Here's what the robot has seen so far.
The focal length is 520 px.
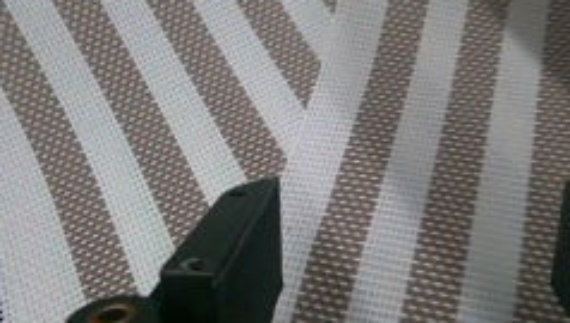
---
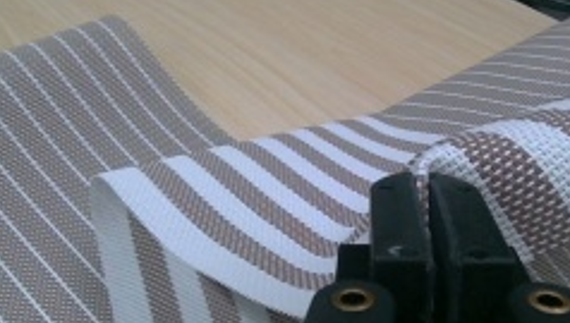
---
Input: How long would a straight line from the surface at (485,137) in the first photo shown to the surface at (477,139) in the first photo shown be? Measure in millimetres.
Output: 2 millimeters
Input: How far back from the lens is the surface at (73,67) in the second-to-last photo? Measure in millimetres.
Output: 170 millimeters
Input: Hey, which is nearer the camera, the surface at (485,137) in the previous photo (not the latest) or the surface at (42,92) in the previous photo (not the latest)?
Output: The surface at (485,137) in the previous photo (not the latest)
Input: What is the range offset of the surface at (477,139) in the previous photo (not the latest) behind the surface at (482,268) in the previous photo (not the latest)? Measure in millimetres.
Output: 32 millimeters
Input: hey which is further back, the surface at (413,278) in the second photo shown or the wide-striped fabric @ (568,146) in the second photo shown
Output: The wide-striped fabric @ (568,146) in the second photo shown
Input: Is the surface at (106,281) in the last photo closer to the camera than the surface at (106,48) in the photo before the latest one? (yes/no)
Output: No
